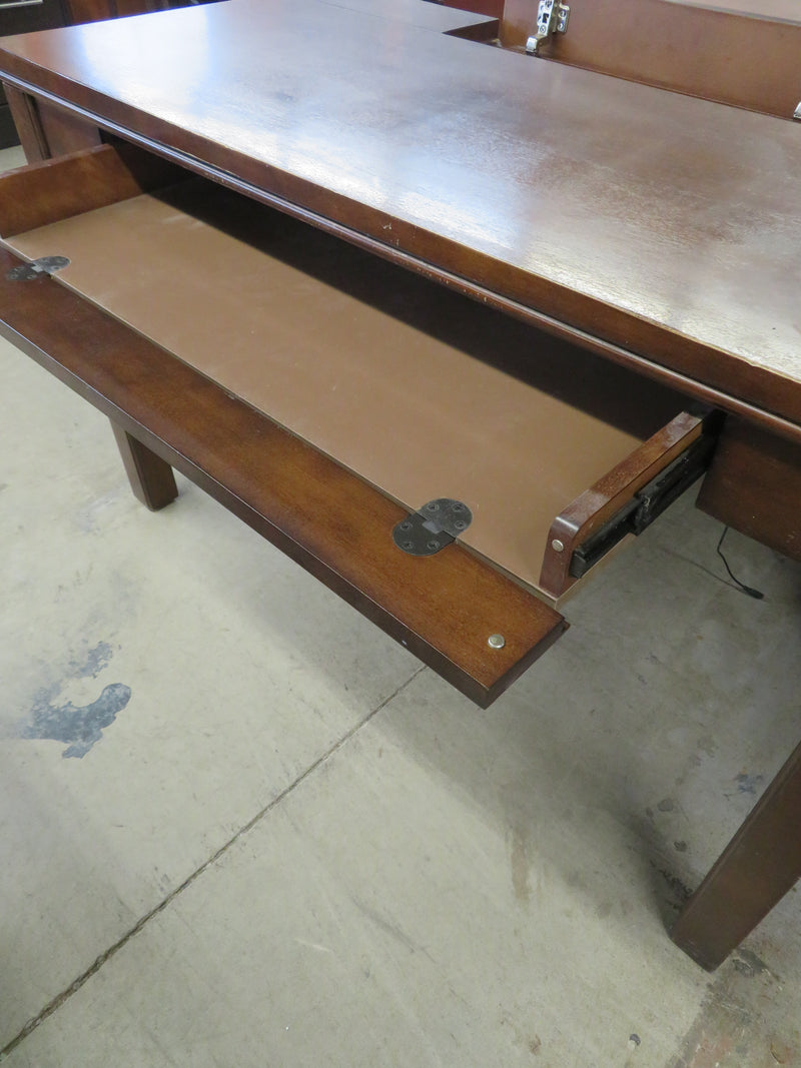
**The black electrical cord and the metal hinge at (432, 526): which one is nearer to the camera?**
metal hinge

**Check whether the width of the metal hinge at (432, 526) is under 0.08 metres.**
yes

